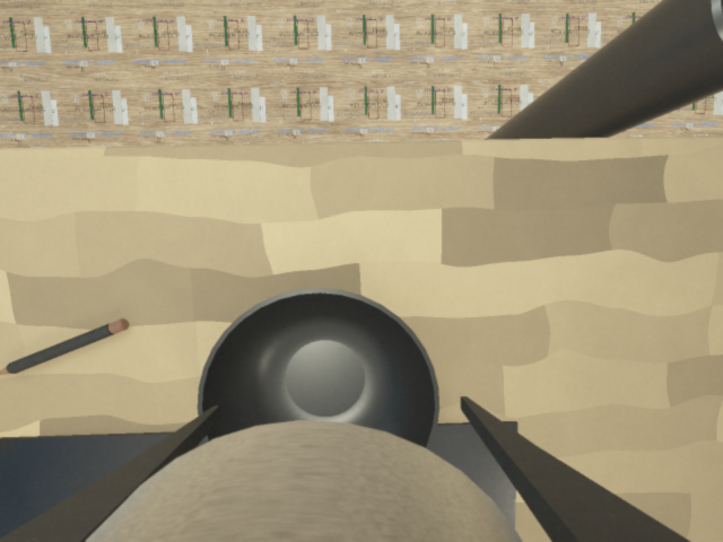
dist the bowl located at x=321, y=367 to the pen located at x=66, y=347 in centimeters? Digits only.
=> 18.5
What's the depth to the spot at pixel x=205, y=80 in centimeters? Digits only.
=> 103.6
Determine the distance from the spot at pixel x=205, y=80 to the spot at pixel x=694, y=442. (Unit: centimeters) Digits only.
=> 131.3
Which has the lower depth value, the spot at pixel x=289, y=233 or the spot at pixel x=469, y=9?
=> spot at pixel x=289, y=233
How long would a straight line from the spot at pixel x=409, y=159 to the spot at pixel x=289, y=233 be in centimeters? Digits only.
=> 10.4
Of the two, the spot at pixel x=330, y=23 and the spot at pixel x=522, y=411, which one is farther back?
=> spot at pixel x=330, y=23
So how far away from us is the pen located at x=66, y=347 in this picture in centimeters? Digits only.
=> 23.7
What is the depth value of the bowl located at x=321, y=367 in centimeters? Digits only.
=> 24.6
